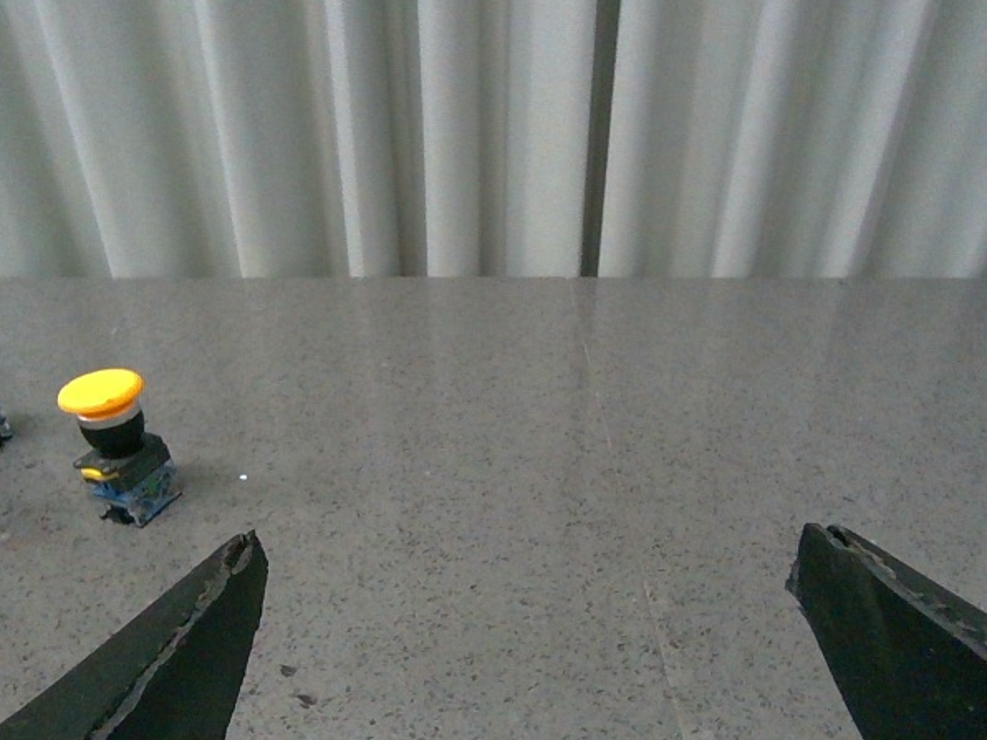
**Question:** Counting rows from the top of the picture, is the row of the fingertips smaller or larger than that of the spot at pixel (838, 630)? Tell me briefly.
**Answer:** The row number is smaller for the fingertips.

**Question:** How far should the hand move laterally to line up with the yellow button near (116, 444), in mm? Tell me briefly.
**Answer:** Around 178 mm to the left.

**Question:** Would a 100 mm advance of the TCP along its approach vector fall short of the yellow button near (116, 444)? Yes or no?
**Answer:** yes

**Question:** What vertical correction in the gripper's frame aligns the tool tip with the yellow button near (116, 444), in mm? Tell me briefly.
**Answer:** It's 112 mm down.

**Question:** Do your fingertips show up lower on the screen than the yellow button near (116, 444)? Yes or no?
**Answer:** Yes.

